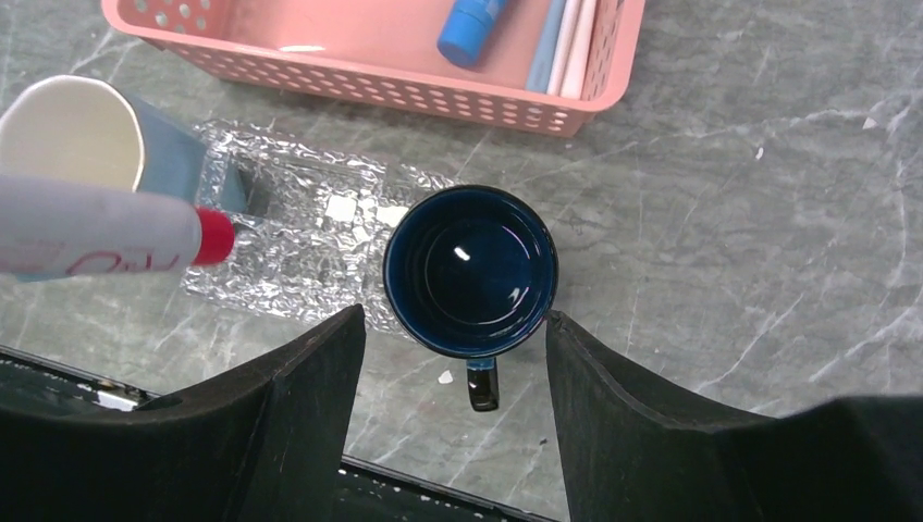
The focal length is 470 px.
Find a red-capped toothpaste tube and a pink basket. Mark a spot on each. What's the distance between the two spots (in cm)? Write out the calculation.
Red-capped toothpaste tube: at (78, 228), depth ≈ 15.0 cm
Pink basket: at (331, 32), depth ≈ 34.1 cm
Difference across the image ≈ 15.7 cm
Depth difference = 34.1 - 15.0 = 19.1 cm
Straight-line distance = sqrt(difference across the image^2 + depth difference^2) = sqrt(15.7^2 + 19.1^2) = 24.7 cm
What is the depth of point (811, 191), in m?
0.317
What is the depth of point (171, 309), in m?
0.343
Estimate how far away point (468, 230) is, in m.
0.317
